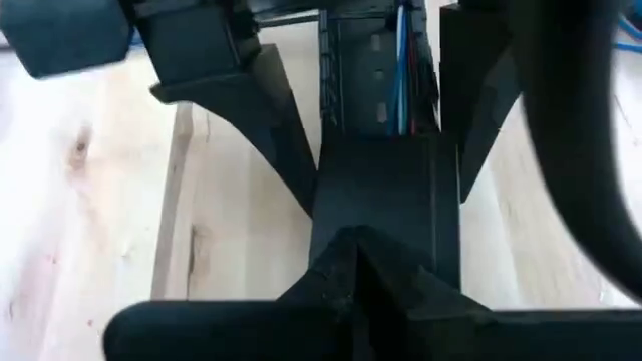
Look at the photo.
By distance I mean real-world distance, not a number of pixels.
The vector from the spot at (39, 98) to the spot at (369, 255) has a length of 189 mm.
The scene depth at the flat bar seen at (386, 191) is 107 mm.
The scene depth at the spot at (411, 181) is 106 mm.
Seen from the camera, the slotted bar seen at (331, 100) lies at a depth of 122 mm.
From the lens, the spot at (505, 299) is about 137 mm away.
